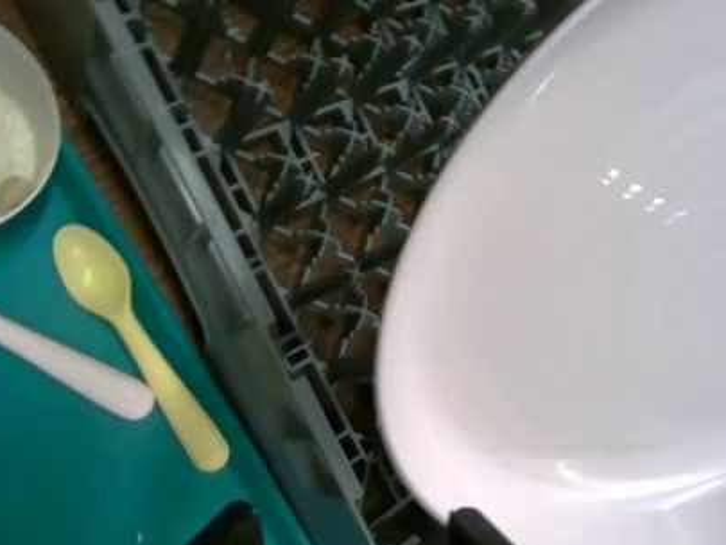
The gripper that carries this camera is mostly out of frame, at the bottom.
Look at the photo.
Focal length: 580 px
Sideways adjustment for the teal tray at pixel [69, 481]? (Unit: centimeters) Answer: 15.3 cm left
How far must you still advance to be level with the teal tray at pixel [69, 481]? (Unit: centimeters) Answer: 17.2 cm
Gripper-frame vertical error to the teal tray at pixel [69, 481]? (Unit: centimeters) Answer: 14.1 cm down
